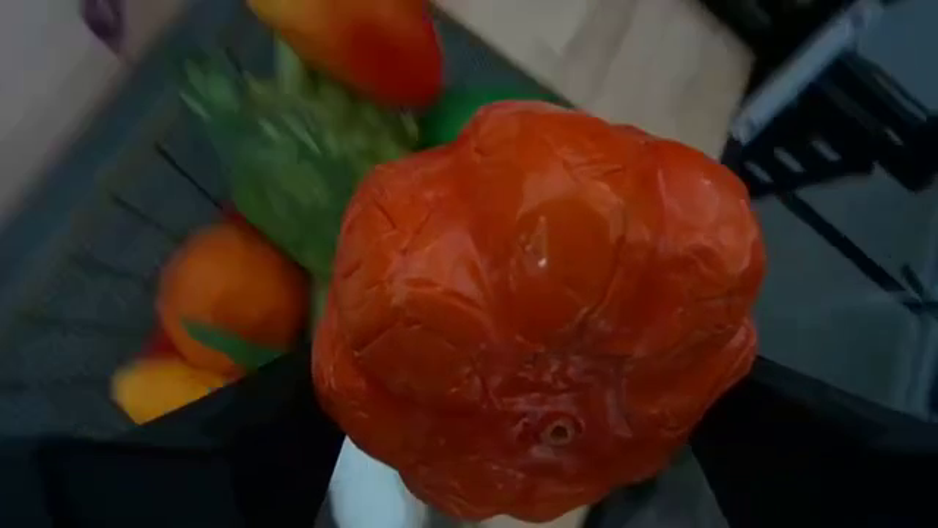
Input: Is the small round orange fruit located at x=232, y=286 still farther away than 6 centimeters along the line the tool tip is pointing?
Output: Yes.
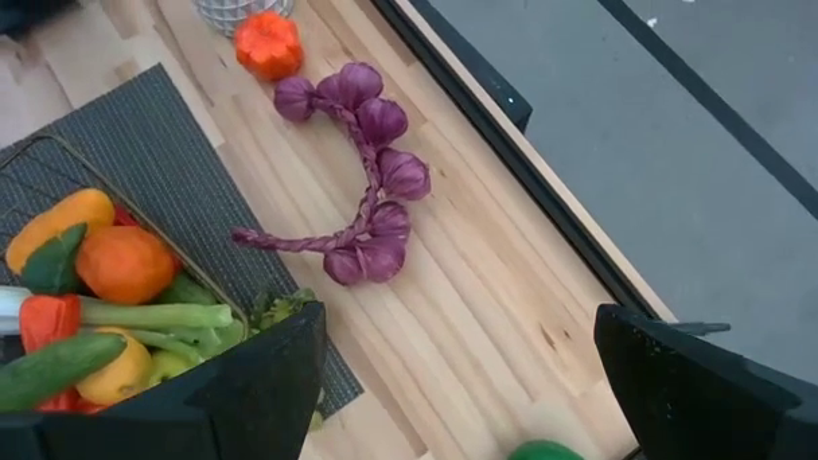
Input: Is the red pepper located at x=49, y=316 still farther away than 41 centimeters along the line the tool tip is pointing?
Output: No.
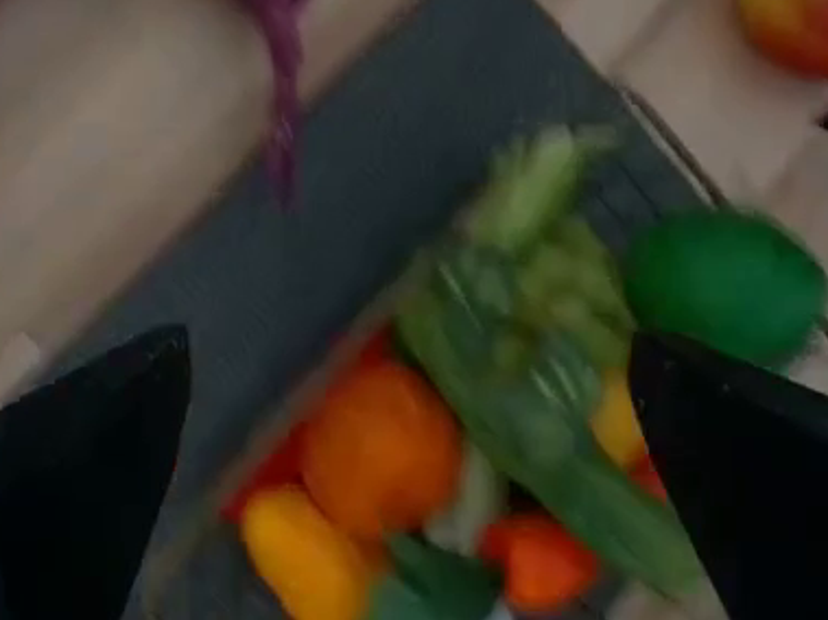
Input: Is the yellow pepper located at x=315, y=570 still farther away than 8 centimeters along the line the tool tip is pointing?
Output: Yes.
